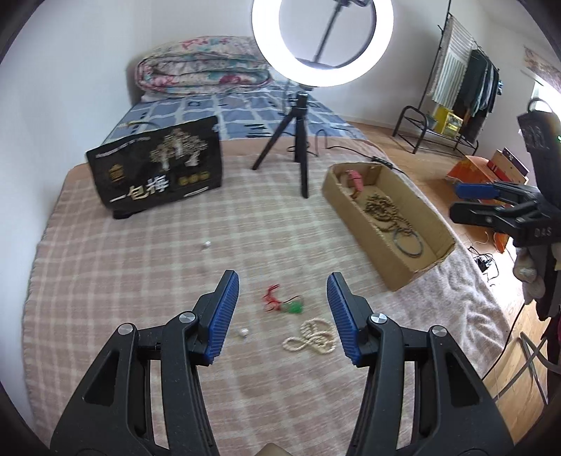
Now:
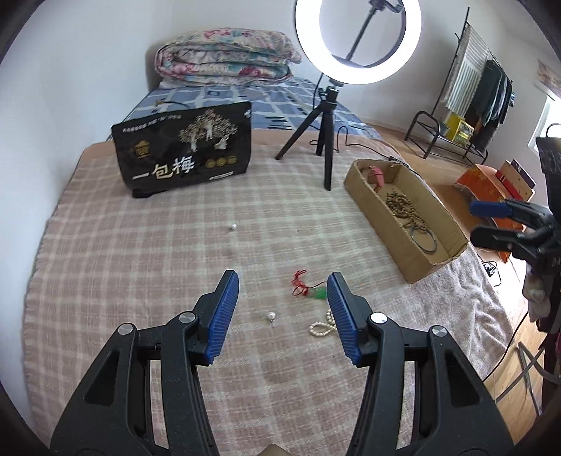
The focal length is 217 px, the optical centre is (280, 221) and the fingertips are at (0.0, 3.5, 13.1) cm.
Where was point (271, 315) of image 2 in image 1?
[244, 331]
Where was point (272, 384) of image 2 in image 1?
[248, 398]
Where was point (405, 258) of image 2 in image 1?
[386, 265]
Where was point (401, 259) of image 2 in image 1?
[382, 265]
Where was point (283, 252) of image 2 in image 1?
[256, 267]
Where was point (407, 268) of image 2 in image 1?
[389, 275]
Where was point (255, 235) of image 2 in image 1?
[228, 251]
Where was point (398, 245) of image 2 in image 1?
[378, 251]
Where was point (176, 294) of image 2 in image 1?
[154, 313]
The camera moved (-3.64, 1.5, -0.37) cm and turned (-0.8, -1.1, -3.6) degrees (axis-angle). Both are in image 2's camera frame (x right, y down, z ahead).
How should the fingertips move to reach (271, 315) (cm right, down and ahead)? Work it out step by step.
Same point in image 1: (244, 331)
Lens distortion: too large to triangulate
Estimated depth ≈ 24.0 cm
Right of the camera ≈ -1.1 cm
Down from the camera ≈ 11.2 cm
Offset = (right, down, depth) − fingertips = (-1.1, 11.2, 24.0) − (0.0, 3.5, 13.1) = (-1.1, 7.7, 10.9) cm
Between the fingers? no
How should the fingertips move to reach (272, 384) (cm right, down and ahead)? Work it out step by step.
Same point in image 1: (248, 398)
Lens distortion: too large to triangulate
Estimated depth ≈ 18.8 cm
Right of the camera ≈ -0.9 cm
Down from the camera ≈ 17.9 cm
Offset = (right, down, depth) − fingertips = (-0.9, 17.9, 18.8) − (0.0, 3.5, 13.1) = (-0.9, 14.4, 5.7) cm
Between the fingers? no
